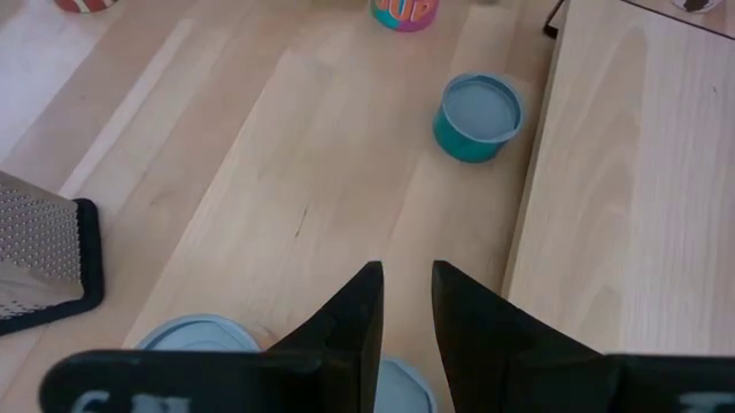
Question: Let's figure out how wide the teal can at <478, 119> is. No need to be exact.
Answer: 6 cm.

